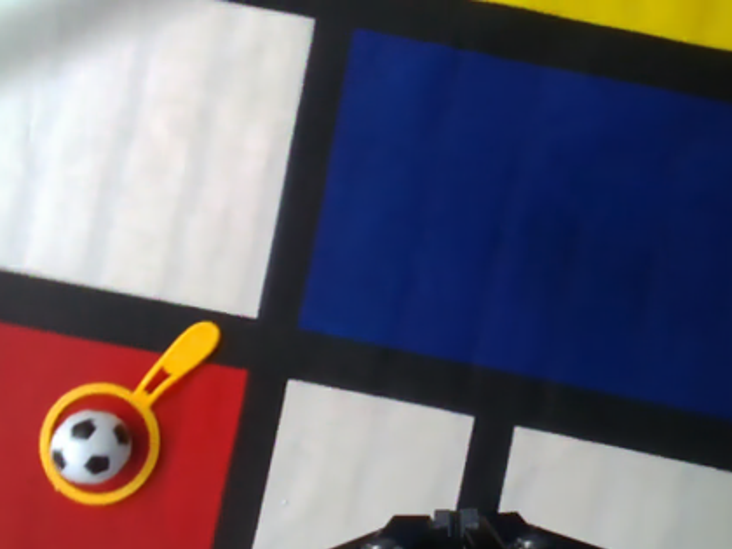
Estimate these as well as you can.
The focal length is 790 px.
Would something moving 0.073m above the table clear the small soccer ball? yes
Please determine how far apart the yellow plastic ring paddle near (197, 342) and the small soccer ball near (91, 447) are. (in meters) 0.068m
